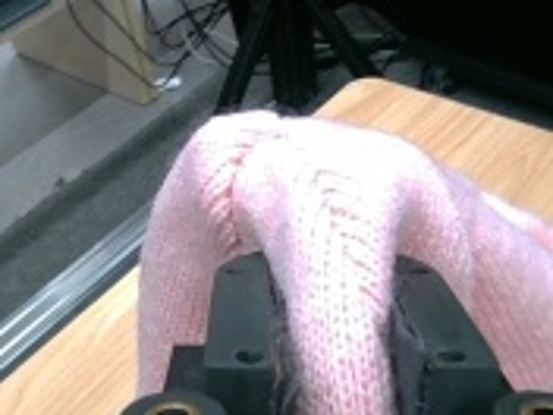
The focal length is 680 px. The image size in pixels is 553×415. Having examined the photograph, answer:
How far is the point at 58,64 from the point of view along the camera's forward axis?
6.222 feet

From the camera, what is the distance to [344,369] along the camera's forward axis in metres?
0.09

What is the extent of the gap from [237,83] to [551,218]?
1088 mm

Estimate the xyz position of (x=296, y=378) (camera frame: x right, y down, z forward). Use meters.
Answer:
(0.003, 0.022, 0.087)

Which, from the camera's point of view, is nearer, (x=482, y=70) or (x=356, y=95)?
(x=356, y=95)

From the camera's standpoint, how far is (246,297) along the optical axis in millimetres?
92

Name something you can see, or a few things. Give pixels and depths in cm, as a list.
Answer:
- beanie [340,284]: 8.9 cm

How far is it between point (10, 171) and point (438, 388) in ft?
5.42

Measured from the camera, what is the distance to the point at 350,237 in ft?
0.30

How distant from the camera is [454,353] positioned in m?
0.08

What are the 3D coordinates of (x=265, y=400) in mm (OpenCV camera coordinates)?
(-1, 22, 76)

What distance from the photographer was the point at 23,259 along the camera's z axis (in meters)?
1.37

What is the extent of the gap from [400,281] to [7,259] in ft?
4.62

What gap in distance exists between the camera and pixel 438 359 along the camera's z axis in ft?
0.25

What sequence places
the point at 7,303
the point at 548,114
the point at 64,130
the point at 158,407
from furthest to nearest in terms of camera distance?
the point at 64,130 → the point at 548,114 → the point at 7,303 → the point at 158,407

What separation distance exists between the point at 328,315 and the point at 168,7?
2141mm

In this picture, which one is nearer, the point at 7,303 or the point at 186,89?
the point at 7,303

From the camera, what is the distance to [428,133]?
1.916 feet
